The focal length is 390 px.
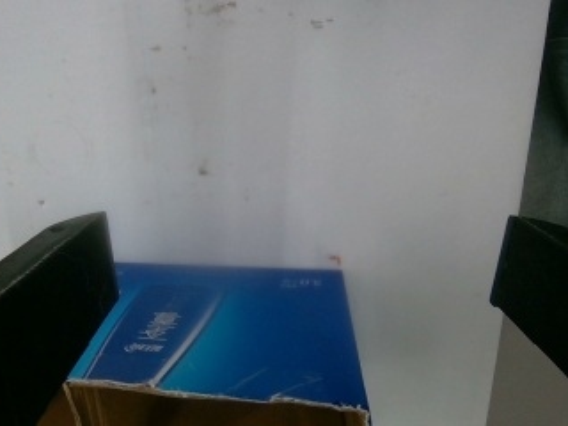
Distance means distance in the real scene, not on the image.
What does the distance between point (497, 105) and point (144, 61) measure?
0.275 m

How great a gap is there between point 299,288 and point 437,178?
14.1cm

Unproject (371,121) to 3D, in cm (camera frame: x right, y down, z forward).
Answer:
(6.8, -7.2, 30.5)

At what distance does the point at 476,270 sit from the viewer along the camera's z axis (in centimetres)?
33.4

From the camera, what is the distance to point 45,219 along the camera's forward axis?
0.343m

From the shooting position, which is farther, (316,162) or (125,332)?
(316,162)

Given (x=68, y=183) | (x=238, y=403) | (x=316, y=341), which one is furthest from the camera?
(x=68, y=183)

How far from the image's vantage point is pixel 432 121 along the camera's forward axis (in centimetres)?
30.3

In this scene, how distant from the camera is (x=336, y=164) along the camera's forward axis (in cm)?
31.6

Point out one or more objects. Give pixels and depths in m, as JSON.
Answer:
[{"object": "box", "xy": [235, 341], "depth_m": 0.229}]

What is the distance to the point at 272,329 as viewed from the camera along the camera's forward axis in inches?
9.63

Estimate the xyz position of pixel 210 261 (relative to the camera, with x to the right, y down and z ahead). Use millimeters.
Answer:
(-67, 44, 345)

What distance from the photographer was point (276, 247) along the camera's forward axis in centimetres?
33.8

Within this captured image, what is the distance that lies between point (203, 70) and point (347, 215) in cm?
16.6

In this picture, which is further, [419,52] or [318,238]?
[318,238]

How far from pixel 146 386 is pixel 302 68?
0.241m

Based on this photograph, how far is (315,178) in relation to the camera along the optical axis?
1.049ft

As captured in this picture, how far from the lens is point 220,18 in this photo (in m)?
0.290
